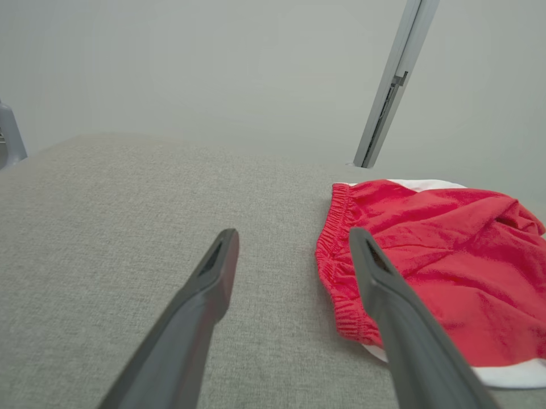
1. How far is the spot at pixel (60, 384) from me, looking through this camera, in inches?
Approximately 6 in.
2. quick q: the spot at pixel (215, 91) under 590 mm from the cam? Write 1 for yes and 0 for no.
0
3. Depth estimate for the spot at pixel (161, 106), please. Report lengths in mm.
Approximately 782 mm.
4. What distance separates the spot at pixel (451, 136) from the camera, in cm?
Approximately 76 cm.
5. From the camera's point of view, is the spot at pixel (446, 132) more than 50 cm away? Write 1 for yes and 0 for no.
1
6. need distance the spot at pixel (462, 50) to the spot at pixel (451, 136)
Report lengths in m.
Approximately 0.22 m.
